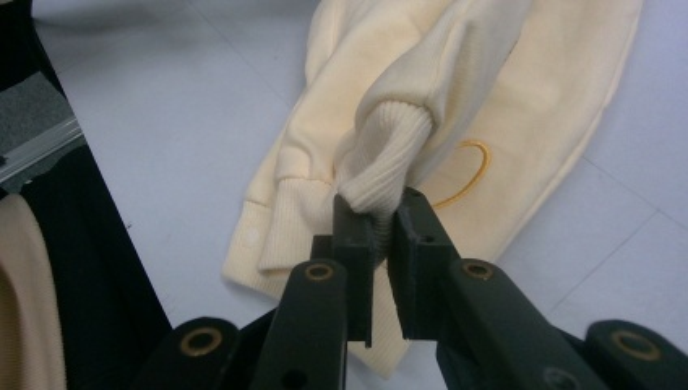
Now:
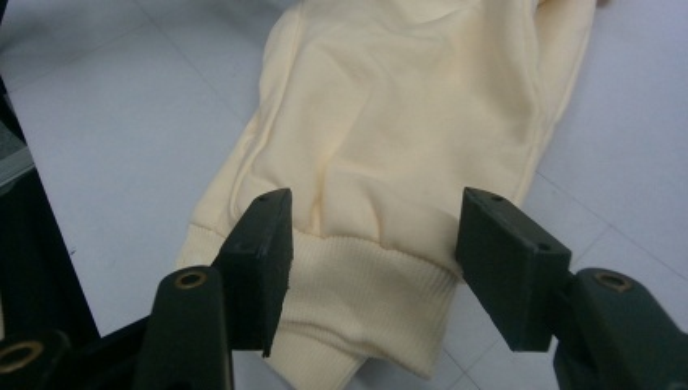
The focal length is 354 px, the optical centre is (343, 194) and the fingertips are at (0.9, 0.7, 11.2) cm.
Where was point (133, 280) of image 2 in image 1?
[189, 254]
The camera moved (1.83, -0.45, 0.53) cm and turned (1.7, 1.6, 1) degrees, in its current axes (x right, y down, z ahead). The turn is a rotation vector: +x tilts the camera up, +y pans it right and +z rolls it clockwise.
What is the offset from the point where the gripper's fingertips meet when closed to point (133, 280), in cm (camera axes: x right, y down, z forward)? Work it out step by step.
Match in image 1: (189, 254)
Lens distortion: small
With the camera's turn undone = (189, 254) rotated by (-1.7, -1.6, -1) degrees = (177, 269)
Parallax in x = 177 - 133 = 44 px
Pixels from centre = 177 - 343 = -166 px
Depth = (focal length * move right - pixels from centre * move ahead) / parallax = (354 * 1.83 - (-166) * 0.53) / 44 = (647.82 - (-87.98)) / 44 = 735.8 / 44 = 16.7 cm
Right of the camera = (x - centre x) * depth / focal length = (133 - 343) * 16.7 / 354 = -9.9 cm
Down from the camera = (y - centre y) * depth / focal length = (280 - 194) * 16.7 / 354 = 4.1 cm
From the fingertips = (right, down, depth) - fingertips = (-9.9, 4.1, 16.7) - (0.9, 0.7, 11.2) = (-10.8, 3.4, 5.5) cm
Between the fingers? no
